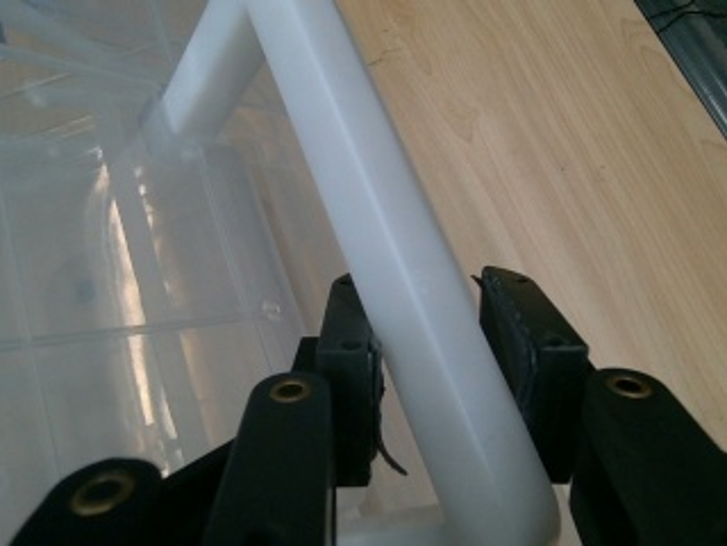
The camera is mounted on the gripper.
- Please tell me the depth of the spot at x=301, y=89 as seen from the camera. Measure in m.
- about 0.101 metres
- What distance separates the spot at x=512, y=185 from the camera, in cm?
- about 36.1 centimetres
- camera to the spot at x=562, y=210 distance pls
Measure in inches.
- about 13.9 inches
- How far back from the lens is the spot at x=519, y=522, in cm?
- about 7.4 centimetres
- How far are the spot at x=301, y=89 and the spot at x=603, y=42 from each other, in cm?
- about 38.9 centimetres
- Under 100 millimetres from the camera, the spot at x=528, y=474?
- yes
